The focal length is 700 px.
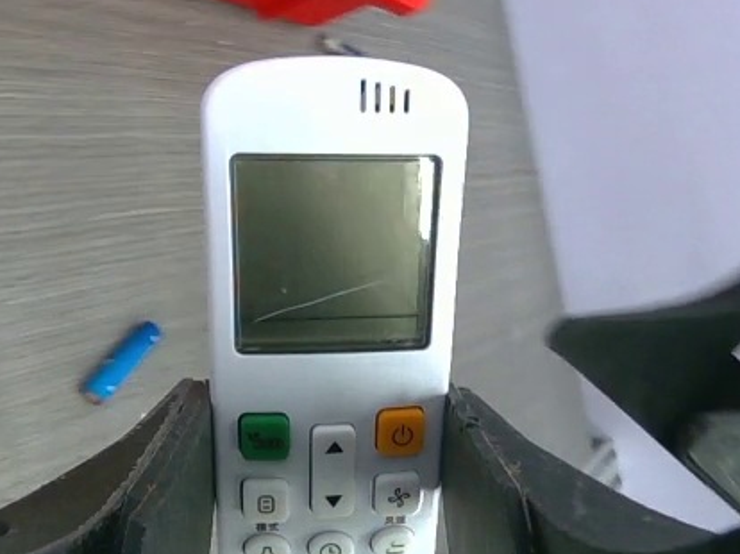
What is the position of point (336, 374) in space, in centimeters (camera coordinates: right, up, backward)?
(-0.6, -1.8, -12.9)

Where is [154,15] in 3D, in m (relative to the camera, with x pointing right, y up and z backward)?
(-0.105, 0.127, -0.344)

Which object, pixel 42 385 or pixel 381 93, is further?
pixel 42 385

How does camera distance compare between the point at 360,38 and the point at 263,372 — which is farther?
the point at 360,38

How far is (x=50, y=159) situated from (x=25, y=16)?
0.060 meters

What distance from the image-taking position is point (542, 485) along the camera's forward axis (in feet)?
0.291

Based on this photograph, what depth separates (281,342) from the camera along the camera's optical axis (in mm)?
126

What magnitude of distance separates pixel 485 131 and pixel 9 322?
0.463m

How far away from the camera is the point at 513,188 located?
26.06 inches

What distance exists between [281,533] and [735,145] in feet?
2.107

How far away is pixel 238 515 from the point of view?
0.134m

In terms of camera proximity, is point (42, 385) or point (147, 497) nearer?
point (147, 497)

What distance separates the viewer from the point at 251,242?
120 mm

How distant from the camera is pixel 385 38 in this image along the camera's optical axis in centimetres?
51.7

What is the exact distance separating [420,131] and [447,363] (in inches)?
1.72

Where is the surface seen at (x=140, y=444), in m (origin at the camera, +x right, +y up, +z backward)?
(-0.036, -0.026, -0.106)

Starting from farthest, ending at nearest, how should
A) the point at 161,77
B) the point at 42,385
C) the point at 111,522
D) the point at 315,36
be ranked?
1. the point at 315,36
2. the point at 161,77
3. the point at 42,385
4. the point at 111,522

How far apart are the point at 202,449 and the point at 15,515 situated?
0.148ft

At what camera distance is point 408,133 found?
0.120 m

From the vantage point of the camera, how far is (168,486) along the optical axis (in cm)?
9.5

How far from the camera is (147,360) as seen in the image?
30.7 centimetres

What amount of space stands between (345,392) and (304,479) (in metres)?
0.020

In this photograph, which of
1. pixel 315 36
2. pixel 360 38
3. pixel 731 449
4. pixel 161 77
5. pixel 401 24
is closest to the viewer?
pixel 731 449
